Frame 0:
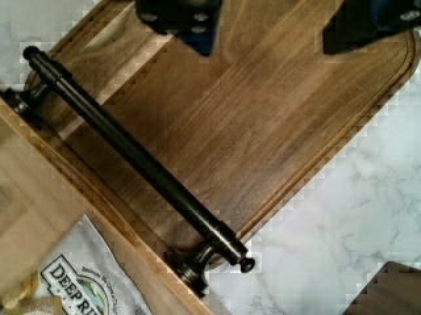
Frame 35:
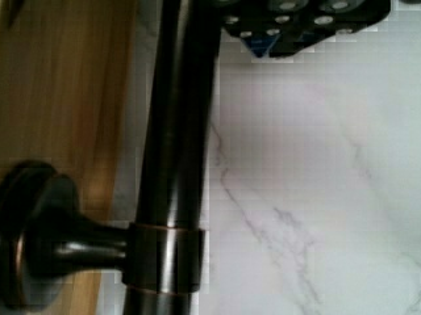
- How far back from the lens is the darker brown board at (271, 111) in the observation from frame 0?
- about 18.1 inches
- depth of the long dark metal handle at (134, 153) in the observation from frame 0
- about 15.0 inches
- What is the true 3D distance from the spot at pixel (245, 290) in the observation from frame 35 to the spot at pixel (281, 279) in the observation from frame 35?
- about 0.7 inches
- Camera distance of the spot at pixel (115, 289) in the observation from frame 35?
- about 8.2 inches
